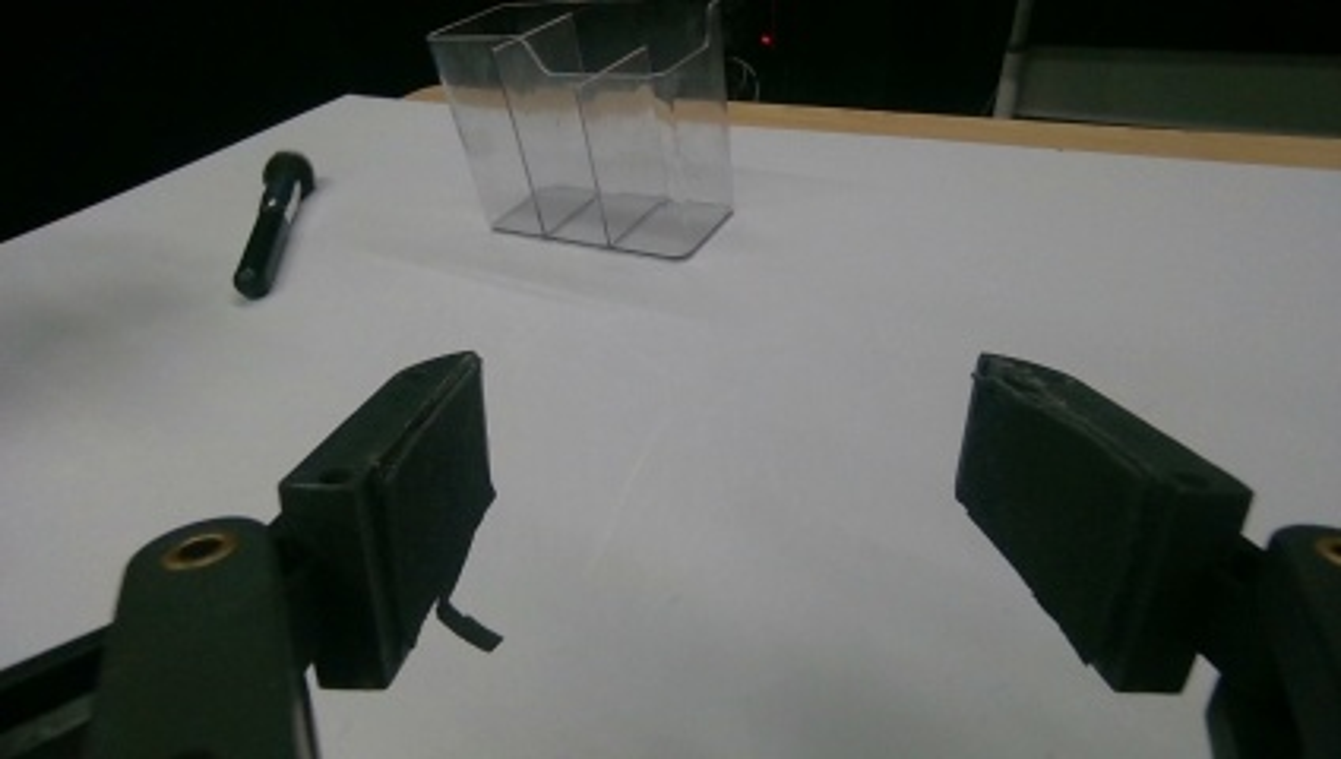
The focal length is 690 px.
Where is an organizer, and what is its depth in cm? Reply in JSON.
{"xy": [583, 83], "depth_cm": 28.6}
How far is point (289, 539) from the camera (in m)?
0.07
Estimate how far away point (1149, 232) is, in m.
0.29
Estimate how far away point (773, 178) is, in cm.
38.6
